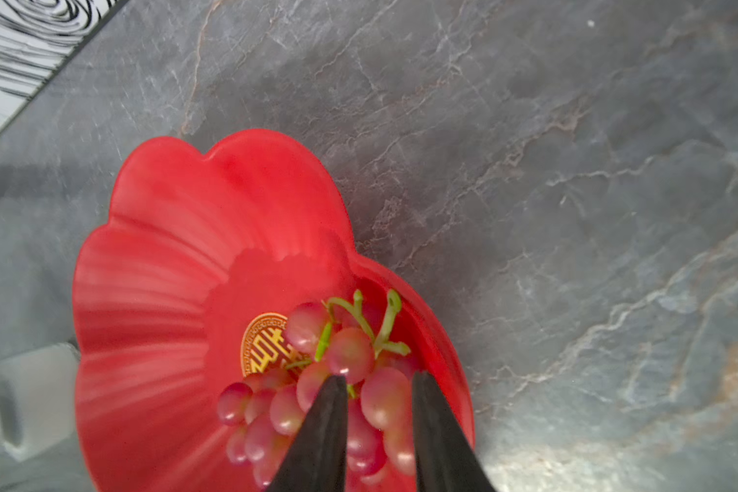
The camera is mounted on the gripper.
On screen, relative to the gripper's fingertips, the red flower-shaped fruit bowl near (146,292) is higher.
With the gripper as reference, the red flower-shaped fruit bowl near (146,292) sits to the left.
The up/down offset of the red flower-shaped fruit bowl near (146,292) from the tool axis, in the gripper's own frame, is 2.2 inches down.
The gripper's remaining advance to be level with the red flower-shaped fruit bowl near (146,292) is 4.1 inches.
